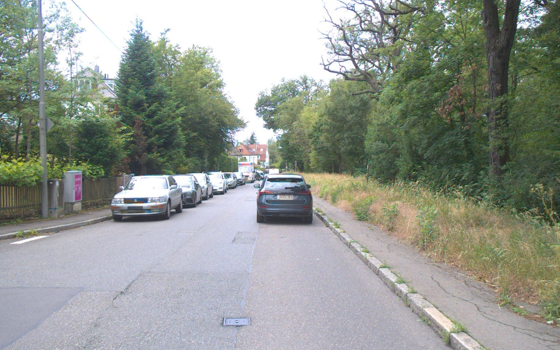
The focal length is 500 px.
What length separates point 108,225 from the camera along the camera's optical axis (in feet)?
48.4

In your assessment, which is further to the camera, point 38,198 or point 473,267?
point 38,198

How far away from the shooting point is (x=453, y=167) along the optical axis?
2178cm

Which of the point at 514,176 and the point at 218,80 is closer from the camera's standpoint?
the point at 514,176

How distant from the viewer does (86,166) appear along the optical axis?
1820 cm

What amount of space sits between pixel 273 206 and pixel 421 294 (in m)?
8.37

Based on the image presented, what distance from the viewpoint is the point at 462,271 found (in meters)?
7.44

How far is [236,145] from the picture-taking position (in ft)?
188

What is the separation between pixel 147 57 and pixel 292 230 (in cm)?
2121

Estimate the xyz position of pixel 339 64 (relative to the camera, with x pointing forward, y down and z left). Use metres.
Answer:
(44.70, -9.51, -5.36)

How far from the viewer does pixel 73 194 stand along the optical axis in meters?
16.5

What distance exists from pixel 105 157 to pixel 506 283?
17893mm

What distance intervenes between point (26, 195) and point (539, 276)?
13109 mm

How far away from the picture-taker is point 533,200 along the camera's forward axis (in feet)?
53.7

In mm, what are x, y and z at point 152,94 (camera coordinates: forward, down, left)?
(31027, -4827, 7968)

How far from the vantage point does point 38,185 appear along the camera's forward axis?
1459cm

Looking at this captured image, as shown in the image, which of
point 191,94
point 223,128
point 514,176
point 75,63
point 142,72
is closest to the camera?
point 514,176

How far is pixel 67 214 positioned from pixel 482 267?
13.7m

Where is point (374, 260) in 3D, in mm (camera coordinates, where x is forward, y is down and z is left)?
(8268, 1355, -1567)

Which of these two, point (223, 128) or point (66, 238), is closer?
point (66, 238)

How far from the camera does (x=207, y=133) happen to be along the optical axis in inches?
1823

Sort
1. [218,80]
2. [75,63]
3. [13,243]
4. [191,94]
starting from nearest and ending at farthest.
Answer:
[13,243] < [75,63] < [191,94] < [218,80]

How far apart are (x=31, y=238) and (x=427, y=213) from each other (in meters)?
9.16
